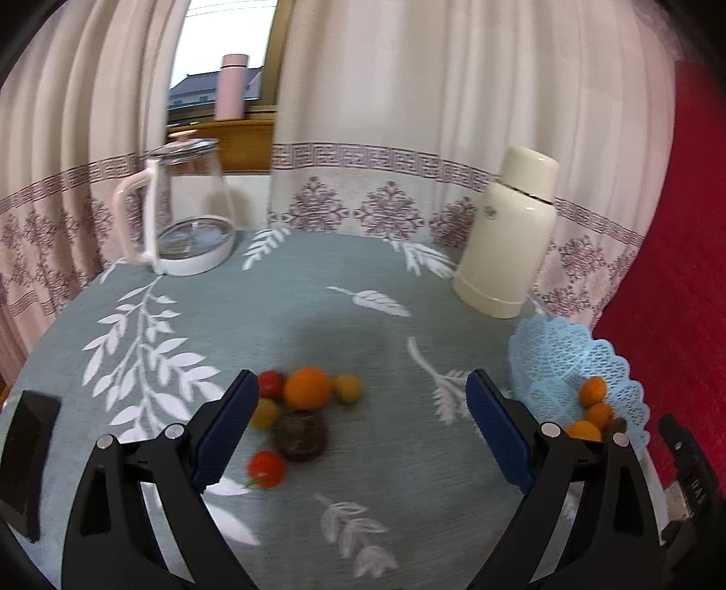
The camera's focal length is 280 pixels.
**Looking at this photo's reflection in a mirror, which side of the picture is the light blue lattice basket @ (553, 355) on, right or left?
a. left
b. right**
a

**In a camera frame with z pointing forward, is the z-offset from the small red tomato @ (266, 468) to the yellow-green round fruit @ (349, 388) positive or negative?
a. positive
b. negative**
a

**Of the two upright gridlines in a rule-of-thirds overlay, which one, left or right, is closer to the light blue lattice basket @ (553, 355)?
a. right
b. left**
a

